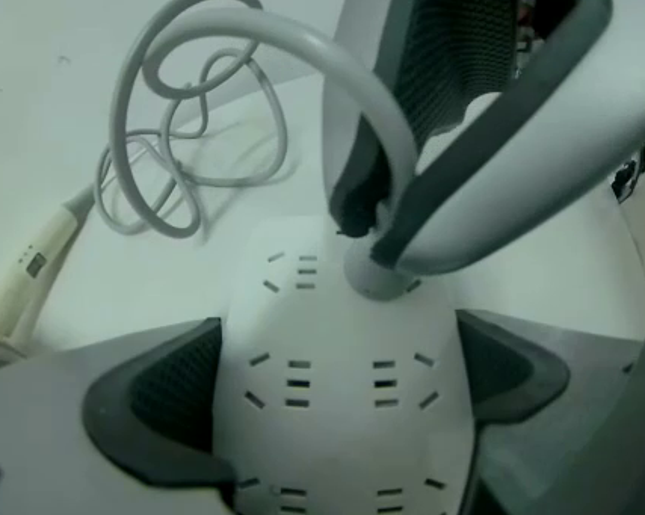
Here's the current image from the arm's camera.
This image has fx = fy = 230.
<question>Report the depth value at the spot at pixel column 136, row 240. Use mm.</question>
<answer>Depth: 144 mm.</answer>
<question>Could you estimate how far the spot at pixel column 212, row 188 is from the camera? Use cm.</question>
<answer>The spot at pixel column 212, row 188 sits about 16.9 cm away.</answer>
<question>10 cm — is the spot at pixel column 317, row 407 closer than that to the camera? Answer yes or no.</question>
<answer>Yes.</answer>
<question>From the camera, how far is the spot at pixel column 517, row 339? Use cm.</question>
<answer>Close to 6.0 cm.</answer>
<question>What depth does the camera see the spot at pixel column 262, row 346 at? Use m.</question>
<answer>0.089 m or so.</answer>
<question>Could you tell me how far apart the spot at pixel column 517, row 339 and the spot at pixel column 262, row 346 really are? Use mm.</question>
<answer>Roughly 90 mm in a straight line.</answer>
